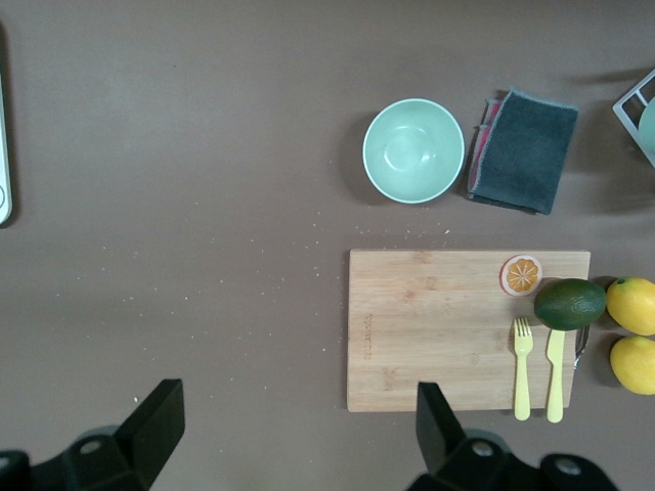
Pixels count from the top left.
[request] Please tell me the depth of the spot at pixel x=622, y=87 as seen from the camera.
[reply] 506 mm
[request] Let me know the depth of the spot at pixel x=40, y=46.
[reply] 475 mm
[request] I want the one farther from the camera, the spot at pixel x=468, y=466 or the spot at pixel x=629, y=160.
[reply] The spot at pixel x=629, y=160
